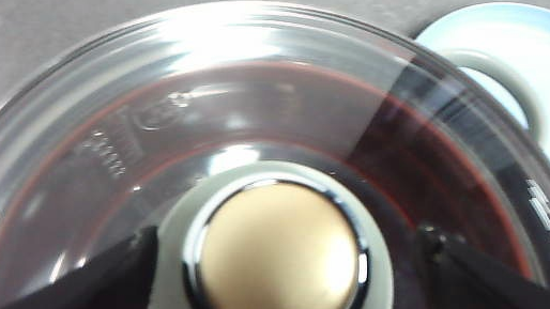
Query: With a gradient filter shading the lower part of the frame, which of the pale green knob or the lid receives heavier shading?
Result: The pale green knob.
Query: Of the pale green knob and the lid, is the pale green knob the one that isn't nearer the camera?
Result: No.
